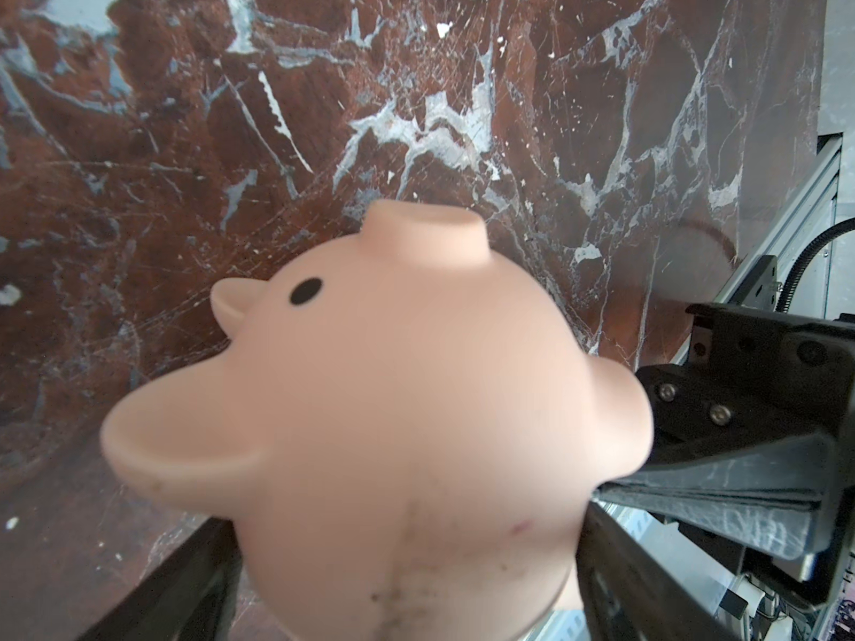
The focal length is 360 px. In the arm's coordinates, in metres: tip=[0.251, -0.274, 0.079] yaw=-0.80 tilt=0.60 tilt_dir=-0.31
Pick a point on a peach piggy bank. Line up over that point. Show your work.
Peach piggy bank: at (402, 430)
Where the gripper would land: (409, 522)
Error right in the picture ~ -0.014 m
Error up in the picture ~ 0.039 m
Picture right, in the arm's axes = (cos(yaw), sin(yaw)) = (cos(-0.80), sin(-0.80)) = (0.697, -0.717)
Picture up, in the arm's axes = (-sin(yaw), cos(yaw)) = (0.717, 0.697)
Move = error right * picture right + error up * picture up = -0.014 * (0.697, -0.717) + 0.039 * (0.717, 0.697) = (0.018, 0.037) m
New position = tip + move = (0.251, -0.274) + (0.018, 0.037) = (0.269, -0.237) m
Distance to move = sqrt(0.018**2 + 0.037**2) = 0.041 m
Lined up before moving (within 0.02 m)? 0.041 >= 0.02, so no
